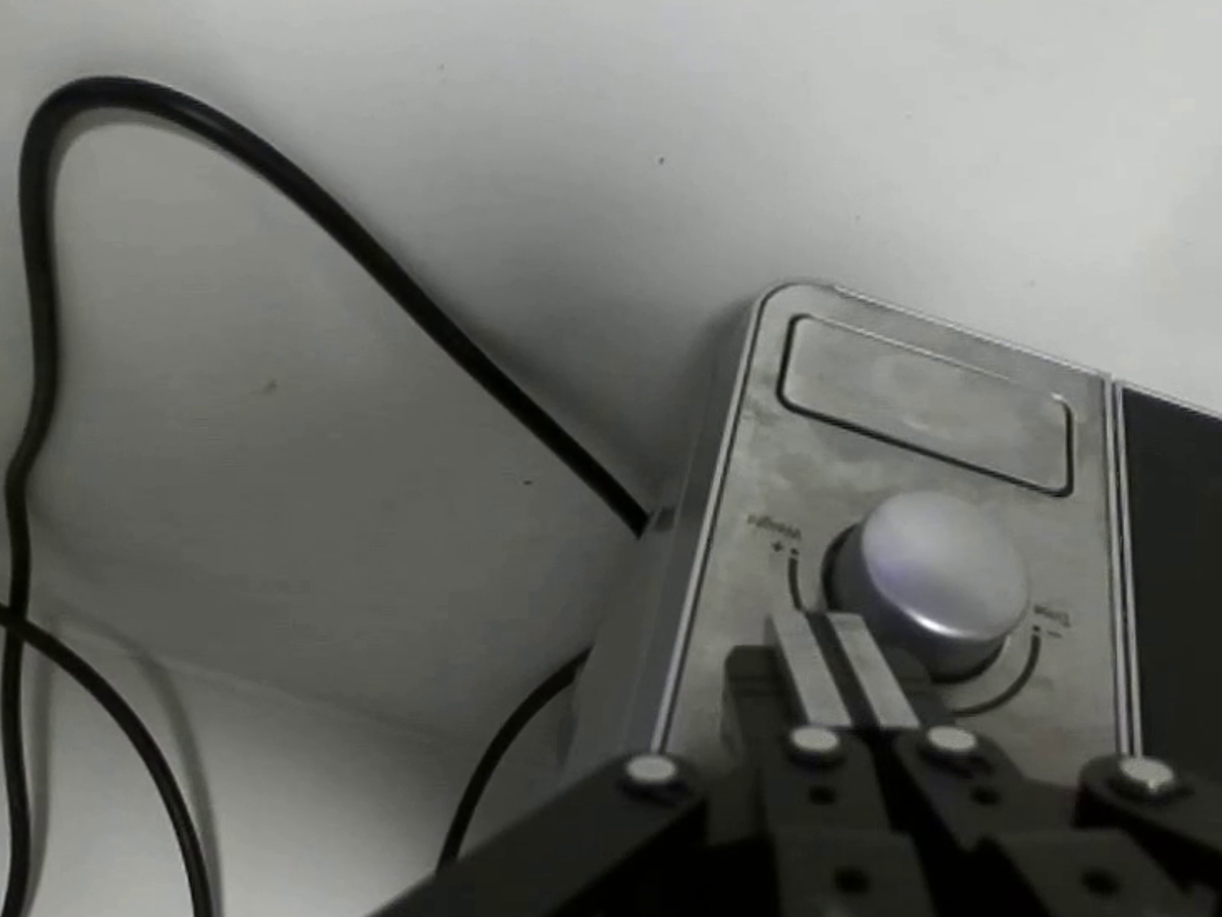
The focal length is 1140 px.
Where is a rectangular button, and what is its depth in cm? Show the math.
Position in the image: (864, 382)
Endpoints: (785, 357), (1069, 449)
Size in pixels = √((1069 − 785)² + (449 − 357)²) = 299 px
True size ≈ 6.0 cm
Distance = focal length × true size ÷ size in pixels = 1140 × 6.0 ÷ 299 = 22.9 cm
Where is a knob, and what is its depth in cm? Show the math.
Position in the image: (931, 579)
Endpoints: (860, 523), (1009, 633)
Size in pixels = √((1009 − 860)² + (633 − 523)²) = 185 px
True size ≈ 3.0 cm
Distance = focal length × true size ÷ size in pixels = 1140 × 3.0 ÷ 185 = 18.5 cm
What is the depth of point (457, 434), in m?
0.329
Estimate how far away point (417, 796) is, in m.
0.480
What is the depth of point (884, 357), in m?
0.231
